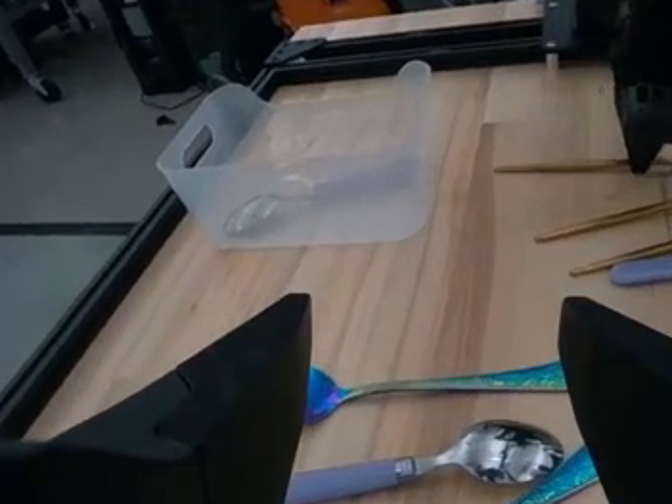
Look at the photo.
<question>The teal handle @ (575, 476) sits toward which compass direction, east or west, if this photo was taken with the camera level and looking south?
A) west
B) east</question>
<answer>A</answer>
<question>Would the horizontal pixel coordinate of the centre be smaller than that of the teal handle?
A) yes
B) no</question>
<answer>A</answer>
